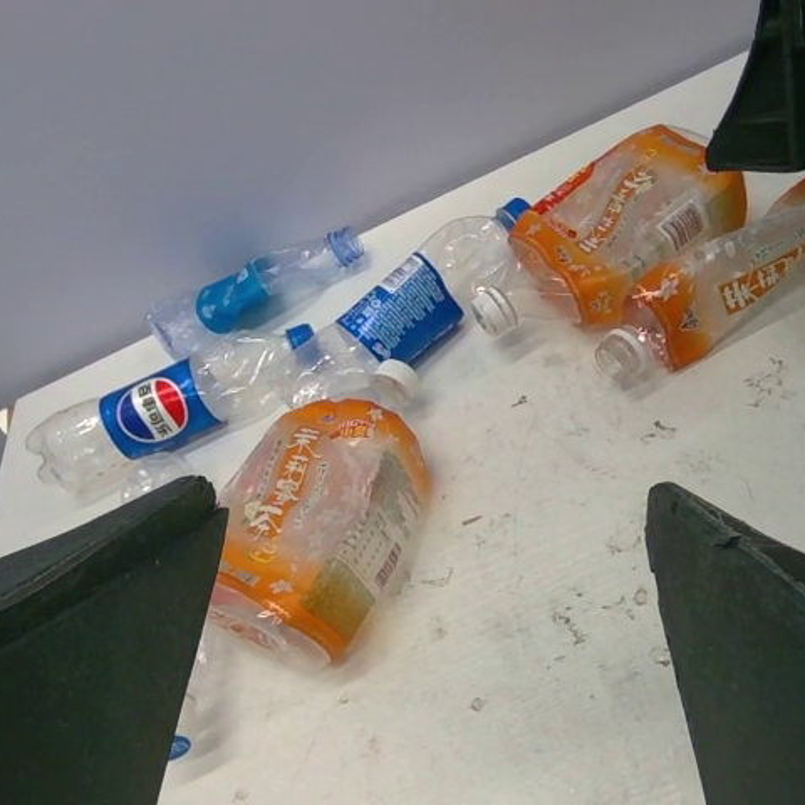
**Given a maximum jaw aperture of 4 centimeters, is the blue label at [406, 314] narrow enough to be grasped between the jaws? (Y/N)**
N

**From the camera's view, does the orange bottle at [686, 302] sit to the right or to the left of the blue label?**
Right

